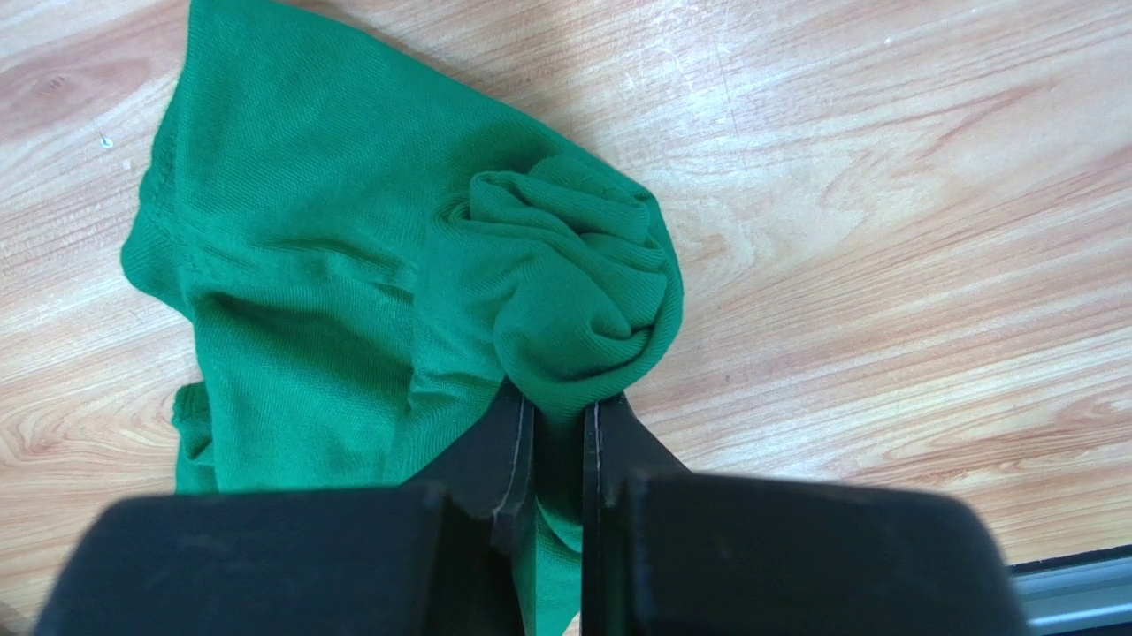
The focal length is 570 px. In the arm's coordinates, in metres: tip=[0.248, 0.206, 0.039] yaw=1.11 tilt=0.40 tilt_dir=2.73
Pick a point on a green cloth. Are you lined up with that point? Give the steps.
Green cloth: at (402, 253)
Spot straight below the gripper: (559, 330)
Error right in the image ≈ -0.041 m
Error up in the image ≈ 0.030 m
Image right, in the arm's axes = (cos(yaw), sin(yaw)) = (cos(1.11), sin(1.11)) = (0.445, 0.896)
Image up, in the arm's axes = (-sin(yaw), cos(yaw)) = (-0.896, 0.445)
Move = error right × image right + error up × image up = -0.041 × (0.445, 0.896) + 0.030 × (-0.896, 0.445) = (-0.045, -0.023) m
Target = tip + move = (0.248, 0.206) + (-0.045, -0.023) = (0.203, 0.183) m
Length of the move = √((-0.045)² + (-0.023)²) = 0.051 m
Lined up (within 0.02 m)? 0.051 ≥ 0.02, so no
